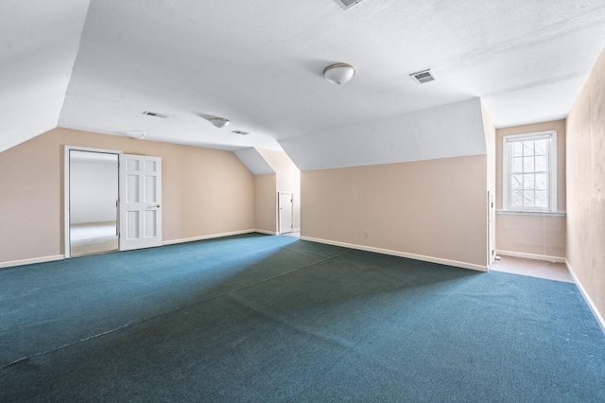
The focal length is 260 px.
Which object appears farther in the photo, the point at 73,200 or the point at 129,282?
the point at 73,200

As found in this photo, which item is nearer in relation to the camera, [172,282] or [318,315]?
[318,315]

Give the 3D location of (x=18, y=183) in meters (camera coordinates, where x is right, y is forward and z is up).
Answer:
(-4.99, 4.54, 0.31)

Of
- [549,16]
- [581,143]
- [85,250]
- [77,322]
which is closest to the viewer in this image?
[549,16]

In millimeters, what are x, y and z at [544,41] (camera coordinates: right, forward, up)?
(2068, 2207, 1366)

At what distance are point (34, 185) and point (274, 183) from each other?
5099mm

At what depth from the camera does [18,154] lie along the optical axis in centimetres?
453

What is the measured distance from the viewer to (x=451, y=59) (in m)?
2.49

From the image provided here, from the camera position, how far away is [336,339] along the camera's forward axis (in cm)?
226

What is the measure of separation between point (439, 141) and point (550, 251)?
114 inches

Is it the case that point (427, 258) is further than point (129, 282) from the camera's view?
Yes

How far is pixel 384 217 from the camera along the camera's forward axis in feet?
17.4

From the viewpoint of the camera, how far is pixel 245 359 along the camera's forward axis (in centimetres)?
199

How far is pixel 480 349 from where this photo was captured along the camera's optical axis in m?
2.11

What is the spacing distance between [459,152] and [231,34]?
12.8 ft

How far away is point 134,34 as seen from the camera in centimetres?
209

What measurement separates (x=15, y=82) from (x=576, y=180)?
21.5ft

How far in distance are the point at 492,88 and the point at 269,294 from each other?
3.76m

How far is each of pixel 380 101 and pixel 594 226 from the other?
2716 millimetres

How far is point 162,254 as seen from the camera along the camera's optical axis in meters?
5.42

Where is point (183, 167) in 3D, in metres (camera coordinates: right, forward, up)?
(-3.11, 6.78, 0.88)

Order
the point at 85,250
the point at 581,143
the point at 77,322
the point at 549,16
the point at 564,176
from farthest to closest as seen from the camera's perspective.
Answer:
the point at 85,250 > the point at 564,176 > the point at 581,143 > the point at 77,322 > the point at 549,16

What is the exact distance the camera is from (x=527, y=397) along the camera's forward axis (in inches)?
63.7
